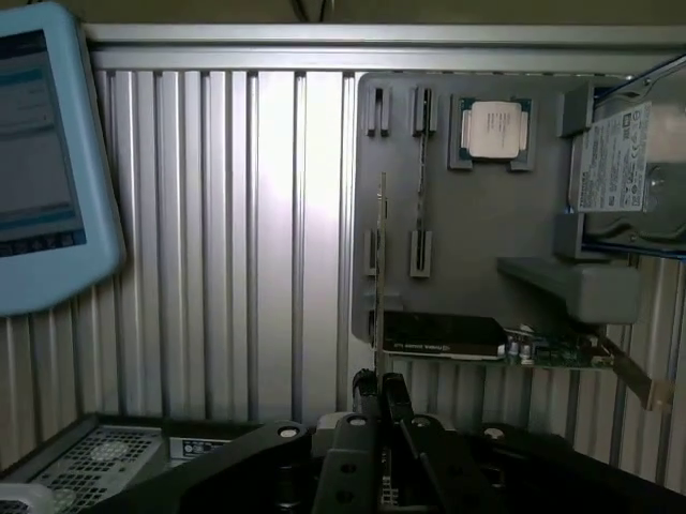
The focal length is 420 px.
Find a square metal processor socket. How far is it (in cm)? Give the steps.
Position in the image: (494, 125)
Edges: (463, 127), (525, 131)
Apparent size = sqrt((525 - 463)**2 + (131 - 127)**2) = 62 px
Real size ~ 4.7 cm
Depth = focal length * real size / apparent size = 420 * 4.7 / 62 = 31.8 cm
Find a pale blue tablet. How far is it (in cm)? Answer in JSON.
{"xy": [60, 227], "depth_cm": 32.5}
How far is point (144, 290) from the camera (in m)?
0.364
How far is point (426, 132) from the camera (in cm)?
31.2
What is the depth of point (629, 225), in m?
0.249
